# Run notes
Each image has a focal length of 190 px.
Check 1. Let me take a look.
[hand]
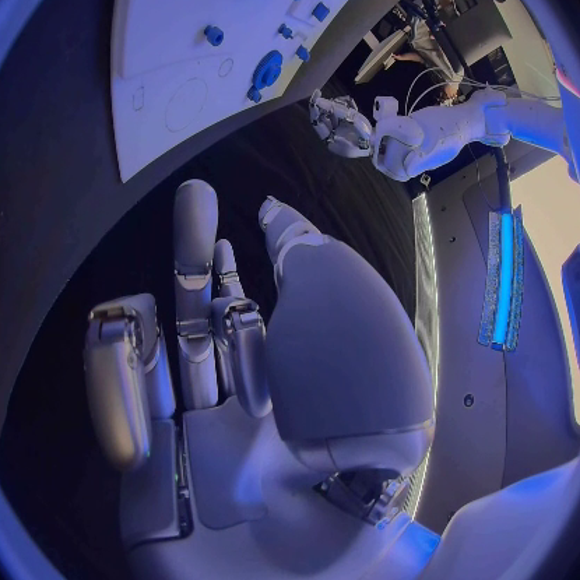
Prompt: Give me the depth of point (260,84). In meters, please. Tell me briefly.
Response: Maybe 0.235 meters.

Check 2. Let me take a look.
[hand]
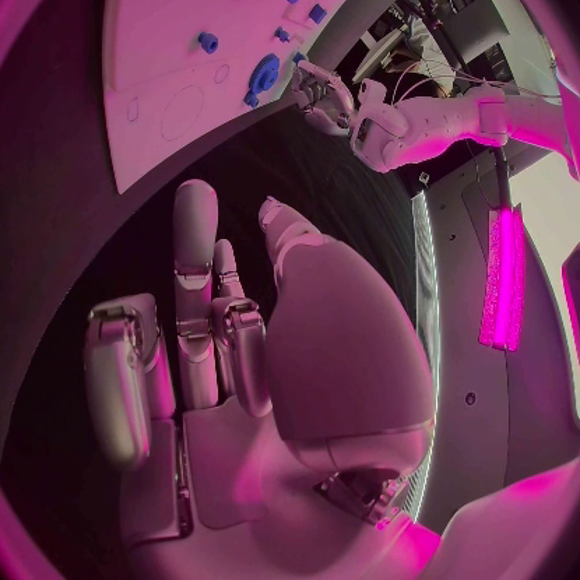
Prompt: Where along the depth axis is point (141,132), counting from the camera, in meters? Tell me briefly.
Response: Roughly 0.125 meters.

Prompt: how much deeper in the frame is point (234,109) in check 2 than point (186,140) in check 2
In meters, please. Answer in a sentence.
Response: My estimate is 0.046 meters.

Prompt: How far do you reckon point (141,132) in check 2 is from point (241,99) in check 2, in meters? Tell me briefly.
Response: About 0.187 meters.

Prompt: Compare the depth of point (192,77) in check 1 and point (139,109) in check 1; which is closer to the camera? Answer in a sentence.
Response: The nearer one is point (139,109) in check 1.

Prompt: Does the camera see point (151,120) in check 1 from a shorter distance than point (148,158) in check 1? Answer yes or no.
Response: Yes

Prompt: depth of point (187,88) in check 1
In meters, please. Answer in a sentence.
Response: That's 0.141 meters.

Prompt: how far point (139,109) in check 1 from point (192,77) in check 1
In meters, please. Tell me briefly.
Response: Best guess: 0.066 meters.

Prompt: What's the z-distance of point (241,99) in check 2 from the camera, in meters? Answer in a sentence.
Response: The camera is 0.243 meters from point (241,99) in check 2.

